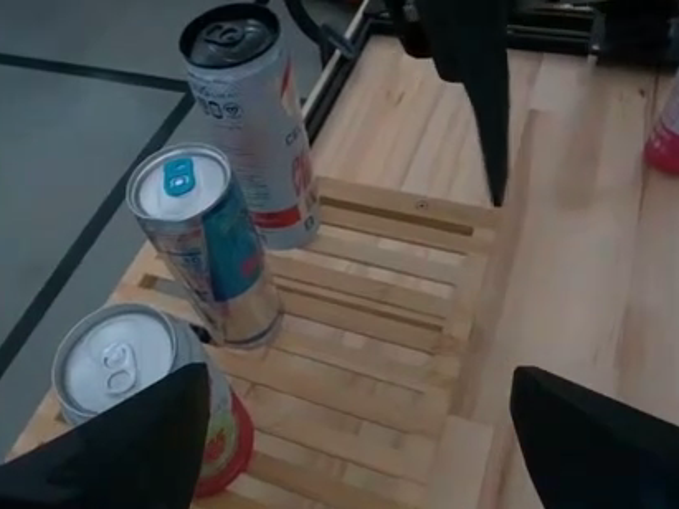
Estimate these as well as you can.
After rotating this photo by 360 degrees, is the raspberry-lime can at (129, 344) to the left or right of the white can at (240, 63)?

Left.

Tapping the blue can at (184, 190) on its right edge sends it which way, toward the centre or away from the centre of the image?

Away from the centre.

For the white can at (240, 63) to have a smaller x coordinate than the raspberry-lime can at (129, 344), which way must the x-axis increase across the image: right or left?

Left.

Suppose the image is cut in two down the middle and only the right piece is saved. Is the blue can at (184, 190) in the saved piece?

No.

